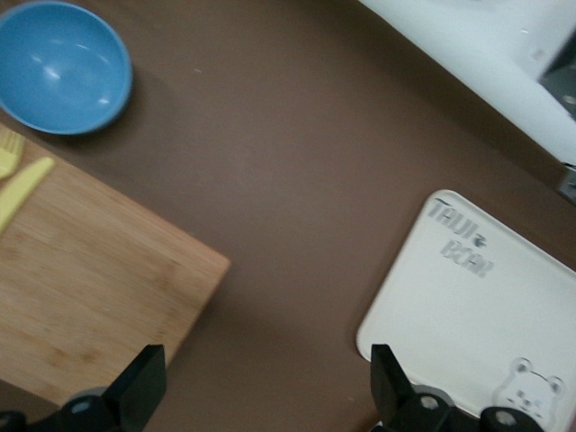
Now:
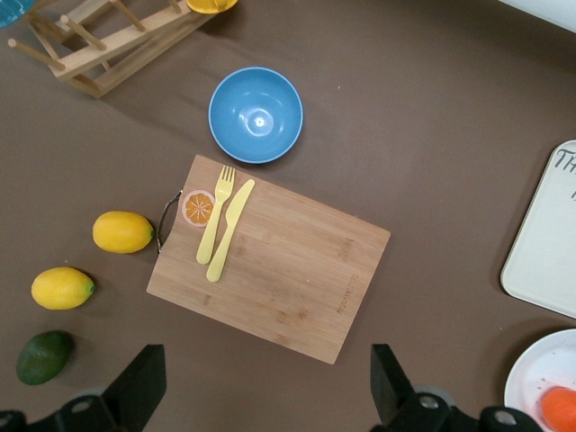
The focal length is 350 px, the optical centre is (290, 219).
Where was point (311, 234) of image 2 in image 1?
[123, 246]
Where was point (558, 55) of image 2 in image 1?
[442, 98]
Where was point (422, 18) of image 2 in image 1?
[308, 18]
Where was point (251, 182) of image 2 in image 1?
[48, 161]
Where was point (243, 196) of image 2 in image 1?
[31, 178]
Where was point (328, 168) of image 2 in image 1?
[165, 166]
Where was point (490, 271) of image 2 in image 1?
[347, 326]
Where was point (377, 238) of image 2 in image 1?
[212, 266]
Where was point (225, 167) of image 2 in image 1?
[10, 133]
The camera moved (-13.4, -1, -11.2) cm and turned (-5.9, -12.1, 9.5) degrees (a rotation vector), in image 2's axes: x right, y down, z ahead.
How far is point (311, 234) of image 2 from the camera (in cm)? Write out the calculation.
Same point in image 1: (123, 246)
Lens distortion: small
Without the rotation = (123, 246) rotated by (5.9, 12.1, -9.5) degrees = (210, 229)
Parallax in x = 210 - 311 = -101 px
Pixels from centre = 210 - 290 = -80 px
Depth = (focal length * move right - pixels from centre * move ahead) / parallax = (350 * (-13.4) - (-80) * (-11.2)) / (-101) = (-4690 - 896) / (-101) = -5586 / (-101) = 55.3 cm
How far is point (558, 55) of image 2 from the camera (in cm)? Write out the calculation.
Same point in image 1: (442, 98)
Lens distortion: small
Without the rotation = (442, 98) rotated by (5.9, 12.1, -9.5) degrees = (520, 3)
Parallax in y = 3 - 55 = -52 px
Pixels from centre = 3 - 219 = -216 px
Depth = (focal length * move down - pixels from centre * move ahead) / parallax = (350 * (-1) - (-216) * (-11.2)) / (-52) = (-350 - 2419.2) / (-52) = -2769.2 / (-52) = 53.3 cm
